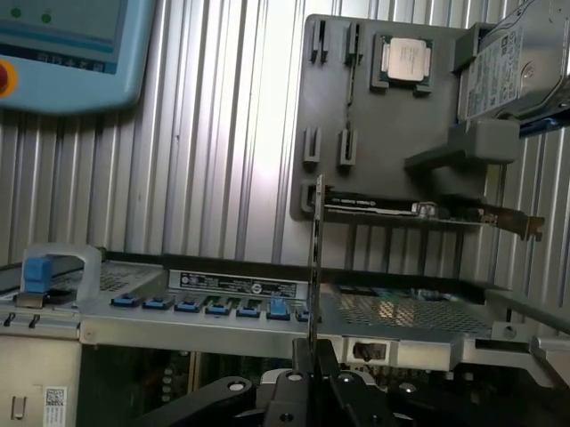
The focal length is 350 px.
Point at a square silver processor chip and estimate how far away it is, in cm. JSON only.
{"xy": [406, 57], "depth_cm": 35.7}
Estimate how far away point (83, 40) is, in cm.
33.4
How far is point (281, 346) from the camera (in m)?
0.209
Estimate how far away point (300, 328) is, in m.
0.221
